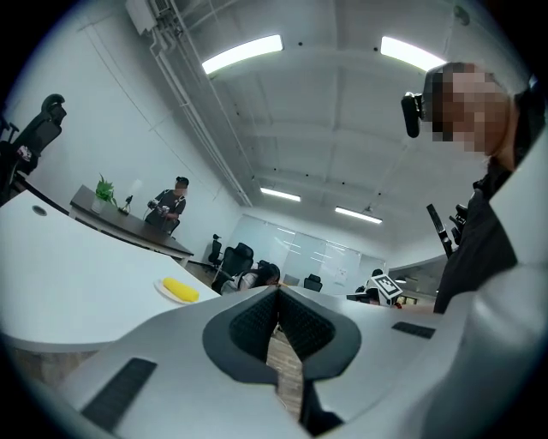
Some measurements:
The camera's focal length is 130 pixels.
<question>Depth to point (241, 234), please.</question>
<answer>464 cm</answer>
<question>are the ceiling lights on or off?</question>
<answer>The ceiling lights are on.</answer>
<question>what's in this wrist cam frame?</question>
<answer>A fisheye view of a bright office with a gripper in the foreground, a white table holding a yellow object on a plate, and a few people around the room.</answer>
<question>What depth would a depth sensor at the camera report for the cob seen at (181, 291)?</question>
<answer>39 cm</answer>
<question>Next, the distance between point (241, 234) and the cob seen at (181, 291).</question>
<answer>435 cm</answer>
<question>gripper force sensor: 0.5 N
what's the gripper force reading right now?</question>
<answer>0.5 N</answer>
